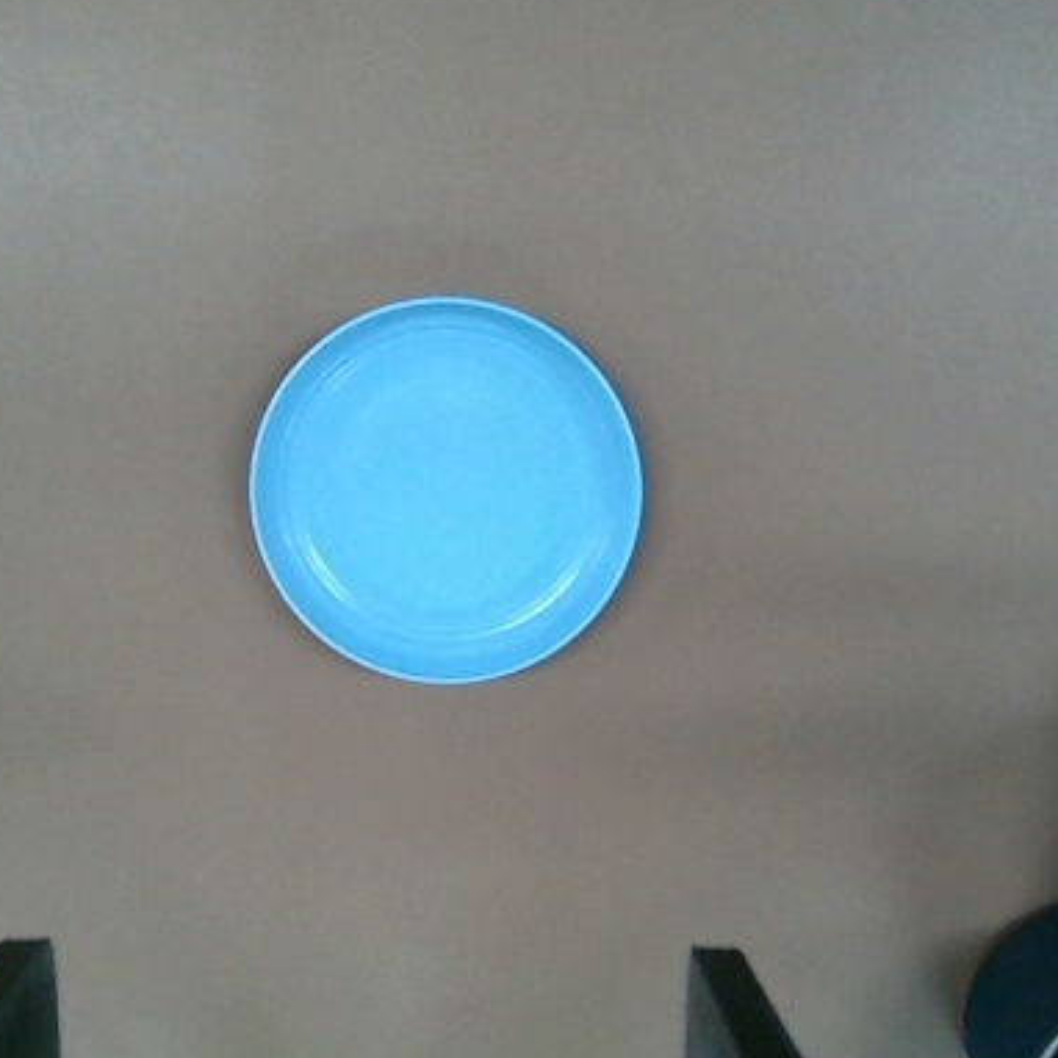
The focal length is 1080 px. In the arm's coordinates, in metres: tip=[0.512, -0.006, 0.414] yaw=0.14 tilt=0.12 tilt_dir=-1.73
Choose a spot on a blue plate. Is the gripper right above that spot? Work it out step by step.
Blue plate: pixel (450, 469)
Where the gripper would land: (451, 513)
Offset right in the image ≈ -0.001 m
Offset up in the image ≈ 0.024 m
Image right, in the arm's axes = (cos(yaw), sin(yaw)) = (cos(0.14), sin(0.14)) = (0.990, 0.140)
Image up, in the arm's axes = (-sin(yaw), cos(yaw)) = (-0.140, 0.990)
Move = offset right · image right + offset up · image up = -0.001 · (0.990, 0.140) + 0.024 · (-0.140, 0.990) = (-0.004, 0.024) m
New position = tip + move = (0.512, -0.006) + (-0.004, 0.024) = (0.508, 0.018) m
Distance to move = √((-0.004)² + 0.024²) = 0.024 m
Lined up (within 0.02 m)? 0.024 ≥ 0.02, so no
